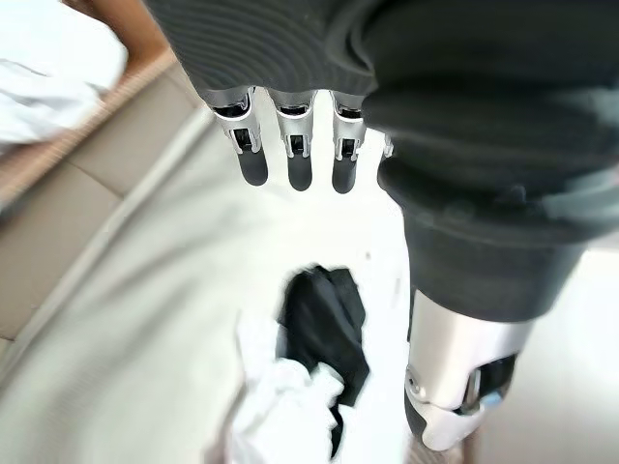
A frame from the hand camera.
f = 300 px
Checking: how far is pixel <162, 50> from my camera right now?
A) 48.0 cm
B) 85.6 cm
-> A
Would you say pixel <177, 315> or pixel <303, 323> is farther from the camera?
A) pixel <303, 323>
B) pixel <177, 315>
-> A
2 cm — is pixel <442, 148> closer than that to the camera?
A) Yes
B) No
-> B
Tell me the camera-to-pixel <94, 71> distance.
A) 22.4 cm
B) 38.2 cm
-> B
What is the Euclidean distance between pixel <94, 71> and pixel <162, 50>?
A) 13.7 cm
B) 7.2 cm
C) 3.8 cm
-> A
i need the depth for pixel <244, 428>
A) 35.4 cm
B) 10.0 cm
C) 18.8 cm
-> A
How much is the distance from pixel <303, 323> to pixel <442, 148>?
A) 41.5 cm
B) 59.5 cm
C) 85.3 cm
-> A
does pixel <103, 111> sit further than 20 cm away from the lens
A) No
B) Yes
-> B
